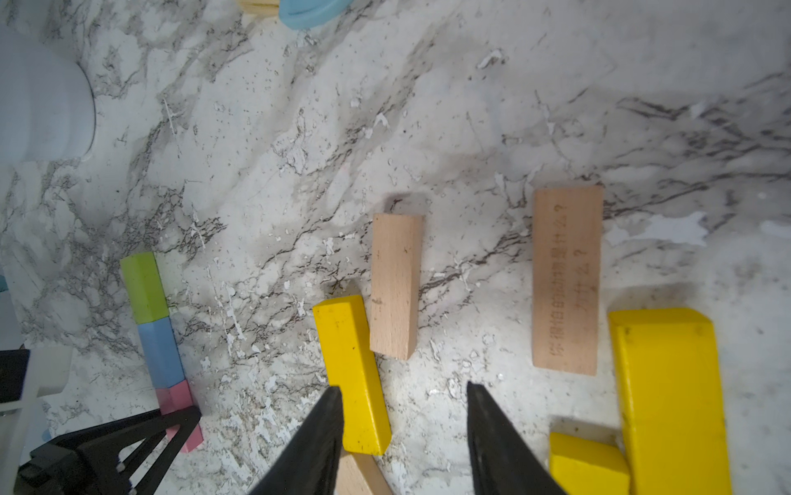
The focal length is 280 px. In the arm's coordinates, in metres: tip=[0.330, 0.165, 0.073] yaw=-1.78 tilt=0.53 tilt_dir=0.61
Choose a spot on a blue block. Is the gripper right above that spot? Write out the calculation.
Blue block: pixel (160, 353)
Where the gripper would land: (446, 328)
Gap right in the image ≈ -0.263 m
Gap up in the image ≈ -0.061 m
Image right, in the arm's axes = (cos(yaw), sin(yaw)) = (cos(-1.78), sin(-1.78)) = (-0.208, -0.978)
Image up, in the arm's axes = (-sin(yaw), cos(yaw)) = (0.978, -0.208)
Move = gap right × image right + gap up × image up = -0.263 × (-0.208, -0.978) + (-0.061) × (0.978, -0.208) = (-0.005, 0.270) m
Goal = tip + move = (0.330, 0.165) + (-0.005, 0.270) = (0.325, 0.435) m
Length of the move = √((-0.005)² + 0.270²) = 0.270 m
Lined up (within 0.02 m)? 0.270 ≥ 0.02, so no
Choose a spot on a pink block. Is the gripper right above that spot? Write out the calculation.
Pink block: pixel (174, 397)
Where the gripper would land: (446, 328)
Gap right in the image ≈ -0.252 m
Gap up in the image ≈ -0.100 m
Image right, in the arm's axes = (cos(yaw), sin(yaw)) = (cos(-1.78), sin(-1.78)) = (-0.208, -0.978)
Image up, in the arm's axes = (-sin(yaw), cos(yaw)) = (0.978, -0.208)
Move = gap right × image right + gap up × image up = -0.252 × (-0.208, -0.978) + (-0.100) × (0.978, -0.208) = (-0.045, 0.267) m
Goal = tip + move = (0.330, 0.165) + (-0.045, 0.267) = (0.285, 0.432) m
Length of the move = √((-0.045)² + 0.267²) = 0.271 m
Lined up (within 0.02 m)? 0.271 ≥ 0.02, so no
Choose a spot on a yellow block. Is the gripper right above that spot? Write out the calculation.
Yellow block: pixel (342, 324)
Where the gripper would land: (446, 328)
Gap right in the image ≈ -0.060 m
Gap up in the image ≈ -0.001 m
Image right, in the arm's axes = (cos(yaw), sin(yaw)) = (cos(-1.78), sin(-1.78)) = (-0.208, -0.978)
Image up, in the arm's axes = (-sin(yaw), cos(yaw)) = (0.978, -0.208)
Move = gap right × image right + gap up × image up = -0.060 × (-0.208, -0.978) + (-0.001) × (0.978, -0.208) = (0.012, 0.059) m
Goal = tip + move = (0.330, 0.165) + (0.012, 0.059) = (0.342, 0.224) m
Length of the move = √(0.012² + 0.059²) = 0.060 m
Lined up (within 0.02 m)? 0.060 ≥ 0.02, so no
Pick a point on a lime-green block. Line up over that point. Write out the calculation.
Lime-green block: pixel (138, 265)
Where the gripper would land: (446, 328)
Gap right in the image ≈ -0.281 m
Gap up in the image ≈ 0.014 m
Image right, in the arm's axes = (cos(yaw), sin(yaw)) = (cos(-1.78), sin(-1.78)) = (-0.208, -0.978)
Image up, in the arm's axes = (-sin(yaw), cos(yaw)) = (0.978, -0.208)
Move = gap right × image right + gap up × image up = -0.281 × (-0.208, -0.978) + 0.014 × (0.978, -0.208) = (0.072, 0.272) m
Goal = tip + move = (0.330, 0.165) + (0.072, 0.272) = (0.402, 0.437) m
Length of the move = √(0.072² + 0.272²) = 0.281 m
Lined up before moving (within 0.02 m)? 0.281 ≥ 0.02, so no
